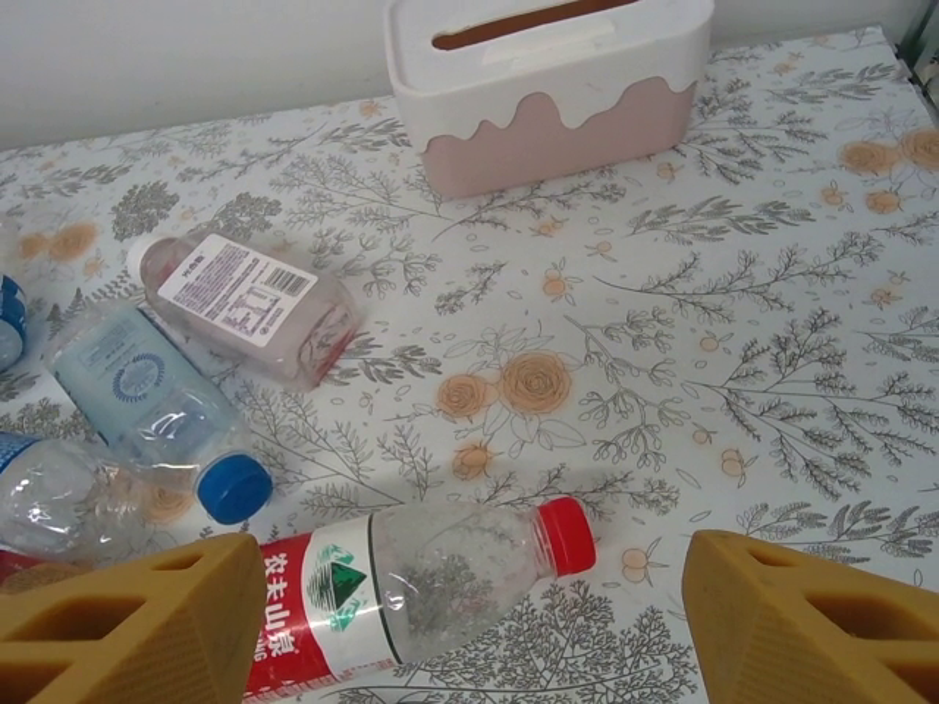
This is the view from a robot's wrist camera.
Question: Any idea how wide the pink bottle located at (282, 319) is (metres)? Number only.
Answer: 0.064

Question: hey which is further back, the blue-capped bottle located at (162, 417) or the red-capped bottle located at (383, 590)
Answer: blue-capped bottle

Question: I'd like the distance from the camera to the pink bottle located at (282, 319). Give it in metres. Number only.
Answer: 0.319

